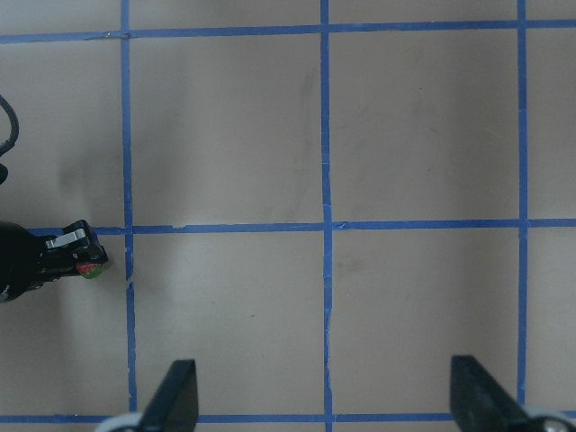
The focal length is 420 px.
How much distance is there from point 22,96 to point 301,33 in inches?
13.71

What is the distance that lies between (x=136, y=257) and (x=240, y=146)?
0.614 feet

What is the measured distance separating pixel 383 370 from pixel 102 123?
457mm

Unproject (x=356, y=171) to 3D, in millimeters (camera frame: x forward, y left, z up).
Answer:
(505, -82, 55)

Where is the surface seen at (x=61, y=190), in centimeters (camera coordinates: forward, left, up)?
(51.1, 27.9, 3.3)

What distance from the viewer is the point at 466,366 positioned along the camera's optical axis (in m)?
0.14

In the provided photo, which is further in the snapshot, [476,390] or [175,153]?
[175,153]

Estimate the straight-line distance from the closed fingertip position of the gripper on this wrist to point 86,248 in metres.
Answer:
0.35

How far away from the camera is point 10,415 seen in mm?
521

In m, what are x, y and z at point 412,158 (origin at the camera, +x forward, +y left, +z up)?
(0.503, -0.149, 0.070)

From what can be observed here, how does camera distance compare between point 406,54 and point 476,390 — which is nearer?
point 476,390

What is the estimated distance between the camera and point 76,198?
511 mm

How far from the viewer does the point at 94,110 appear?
50.7 cm

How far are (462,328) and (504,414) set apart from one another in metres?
0.43

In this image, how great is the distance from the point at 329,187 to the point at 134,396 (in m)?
0.35

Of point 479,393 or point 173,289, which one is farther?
point 173,289

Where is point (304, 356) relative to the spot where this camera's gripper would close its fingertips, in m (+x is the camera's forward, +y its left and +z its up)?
(0.352, -0.007, -0.113)

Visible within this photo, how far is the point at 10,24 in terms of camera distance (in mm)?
505

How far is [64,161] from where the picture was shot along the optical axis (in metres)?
0.51

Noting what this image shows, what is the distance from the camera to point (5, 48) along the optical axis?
1.662 ft

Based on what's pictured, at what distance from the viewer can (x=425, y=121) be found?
50.1cm

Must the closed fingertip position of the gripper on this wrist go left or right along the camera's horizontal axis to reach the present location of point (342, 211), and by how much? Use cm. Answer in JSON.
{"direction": "right", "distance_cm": 5.2}

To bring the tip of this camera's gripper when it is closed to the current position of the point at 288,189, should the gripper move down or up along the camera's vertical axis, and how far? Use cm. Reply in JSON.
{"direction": "up", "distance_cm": 9.2}

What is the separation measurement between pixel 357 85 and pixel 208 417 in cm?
44.6

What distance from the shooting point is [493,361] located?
0.51 metres
